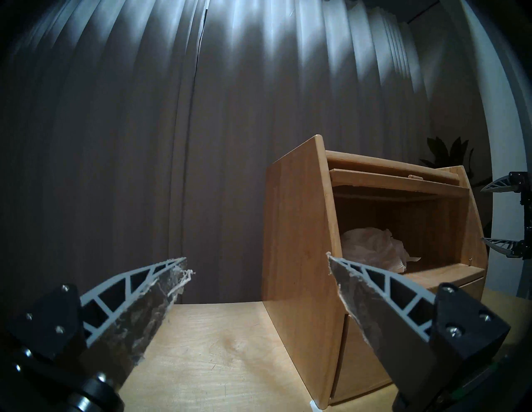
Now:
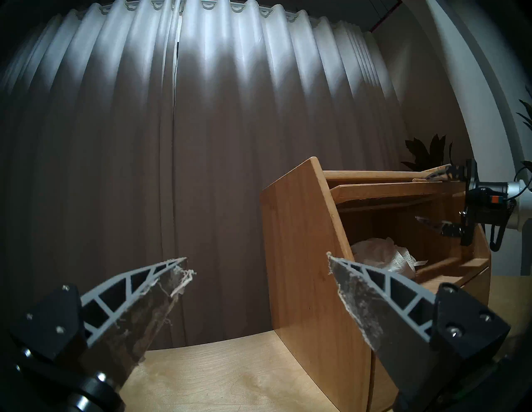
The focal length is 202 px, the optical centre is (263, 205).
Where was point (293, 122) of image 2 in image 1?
[315, 102]
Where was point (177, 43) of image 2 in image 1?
[206, 10]
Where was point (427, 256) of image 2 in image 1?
[424, 256]
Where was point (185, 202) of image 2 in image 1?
[196, 170]
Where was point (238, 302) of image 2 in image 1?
[235, 273]
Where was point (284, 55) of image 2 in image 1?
[314, 32]
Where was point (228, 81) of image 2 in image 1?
[253, 53]
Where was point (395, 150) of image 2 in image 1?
[416, 147]
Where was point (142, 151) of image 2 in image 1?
[159, 115]
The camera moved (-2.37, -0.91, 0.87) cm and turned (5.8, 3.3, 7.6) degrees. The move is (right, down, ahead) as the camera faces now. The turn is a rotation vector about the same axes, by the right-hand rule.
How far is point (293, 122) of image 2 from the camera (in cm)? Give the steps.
Same point in image 1: (315, 102)
Lens distortion: small
Without the rotation = (315, 102) rotated by (-5.8, -3.3, -7.6) degrees = (289, 123)
Shift in x = 289 - 293 = -4 px, too small to triangulate
Depth ≈ 133.6 cm
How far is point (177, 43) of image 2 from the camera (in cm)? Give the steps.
Same point in image 1: (206, 10)
Lens distortion: too large to triangulate
Depth ≈ 118.1 cm
